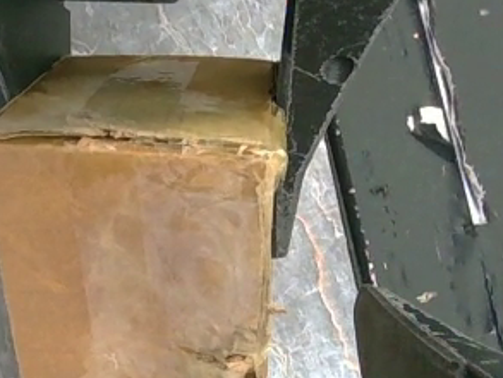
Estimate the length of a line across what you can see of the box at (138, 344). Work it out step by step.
Real span ≈ 6.9 cm
Endpoints: (16, 344), (266, 344)
Span in pixels = 266 - 16 = 250 px
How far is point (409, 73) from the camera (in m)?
0.365
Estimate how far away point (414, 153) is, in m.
0.360
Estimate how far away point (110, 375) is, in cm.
18.6
